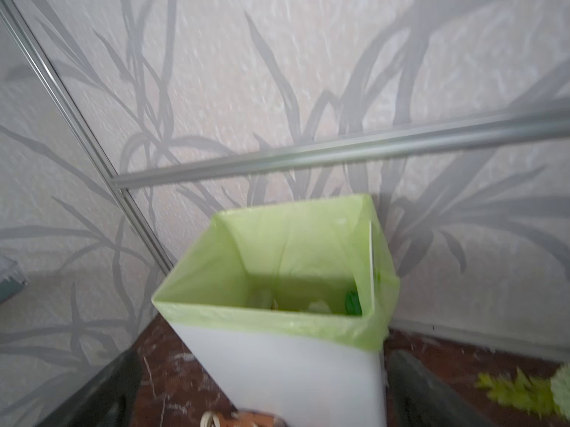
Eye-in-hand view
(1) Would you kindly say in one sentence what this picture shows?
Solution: The picture shows a white bin with a light green liner in front of pale patterned walls, seen from a gripper's camera.
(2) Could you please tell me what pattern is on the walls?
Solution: Grey leafy plant shapes
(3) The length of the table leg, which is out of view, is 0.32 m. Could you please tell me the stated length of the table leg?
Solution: 0.32 m
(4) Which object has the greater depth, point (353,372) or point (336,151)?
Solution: point (336,151)
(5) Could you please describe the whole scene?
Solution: A white bin lined with a light green bag stands on a dark reddish-brown surface, with a few items partly visible inside it. Behind it are pale walls with a grey leafy pattern and silvery metal strips. Dark, blurry gripper fingers show at the bottom, along with an orange-brown object and some green leaf-like shapes at the lower right.
